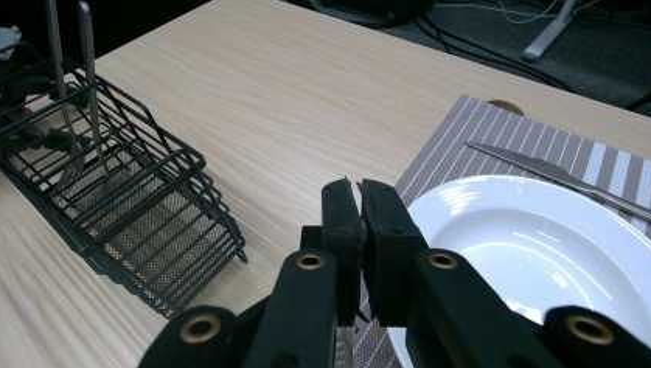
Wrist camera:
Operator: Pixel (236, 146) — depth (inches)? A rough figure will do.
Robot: 15 in
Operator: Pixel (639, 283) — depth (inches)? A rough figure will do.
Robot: 9 in
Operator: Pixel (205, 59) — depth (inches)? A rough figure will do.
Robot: 20 in
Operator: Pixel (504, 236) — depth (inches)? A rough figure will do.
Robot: 11 in
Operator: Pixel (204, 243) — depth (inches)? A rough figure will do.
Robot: 12 in
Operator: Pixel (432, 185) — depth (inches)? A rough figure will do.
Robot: 13 in
